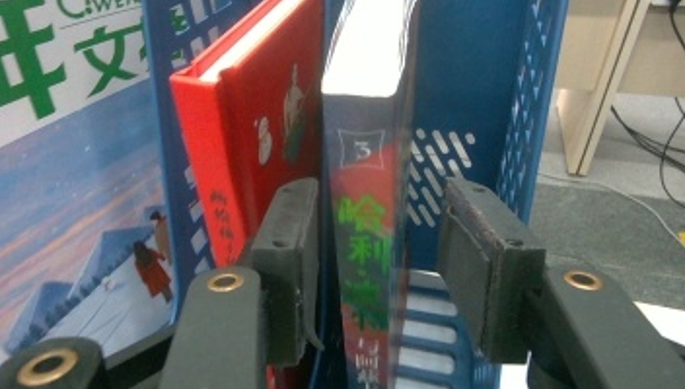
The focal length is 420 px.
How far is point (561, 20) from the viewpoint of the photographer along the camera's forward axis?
0.140 metres

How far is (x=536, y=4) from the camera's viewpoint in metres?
0.192

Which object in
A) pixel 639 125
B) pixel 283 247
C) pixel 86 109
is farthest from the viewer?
pixel 639 125

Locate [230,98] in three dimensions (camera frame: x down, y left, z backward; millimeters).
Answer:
(-21, 25, -94)

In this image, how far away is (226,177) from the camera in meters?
0.100

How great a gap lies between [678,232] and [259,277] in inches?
62.85

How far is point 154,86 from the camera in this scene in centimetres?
18.8

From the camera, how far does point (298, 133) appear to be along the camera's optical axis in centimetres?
14.4

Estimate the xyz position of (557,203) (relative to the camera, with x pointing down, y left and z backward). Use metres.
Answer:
(0.029, -0.721, -1.416)

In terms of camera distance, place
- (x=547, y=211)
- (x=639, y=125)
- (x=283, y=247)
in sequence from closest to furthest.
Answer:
(x=283, y=247) → (x=547, y=211) → (x=639, y=125)

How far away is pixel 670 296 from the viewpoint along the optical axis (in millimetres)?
1106

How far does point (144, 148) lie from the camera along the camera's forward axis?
0.832 feet

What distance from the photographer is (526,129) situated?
18.3 cm

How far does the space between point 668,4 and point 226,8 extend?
1346 millimetres

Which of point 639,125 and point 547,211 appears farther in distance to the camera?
point 639,125

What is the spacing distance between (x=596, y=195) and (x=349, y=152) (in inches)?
62.92

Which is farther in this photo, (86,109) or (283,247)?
(86,109)

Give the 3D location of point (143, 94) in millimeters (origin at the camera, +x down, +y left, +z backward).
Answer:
(-58, 116, -243)

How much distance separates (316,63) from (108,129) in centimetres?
14.1

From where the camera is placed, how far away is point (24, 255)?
0.205 m

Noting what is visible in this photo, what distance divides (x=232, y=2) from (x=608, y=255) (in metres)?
1.323

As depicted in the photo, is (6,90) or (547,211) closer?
(6,90)

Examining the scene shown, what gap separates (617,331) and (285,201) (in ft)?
0.200
